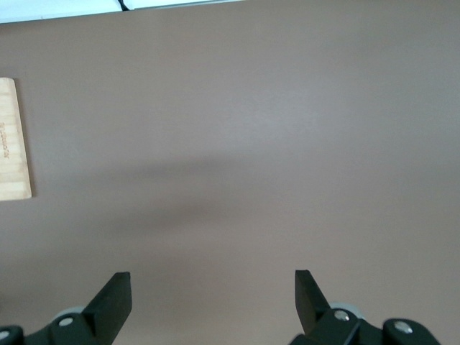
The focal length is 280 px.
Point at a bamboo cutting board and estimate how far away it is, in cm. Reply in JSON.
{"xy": [15, 181], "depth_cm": 55.6}
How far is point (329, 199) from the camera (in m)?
0.579
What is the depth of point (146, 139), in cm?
56.2
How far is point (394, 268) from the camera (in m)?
0.599
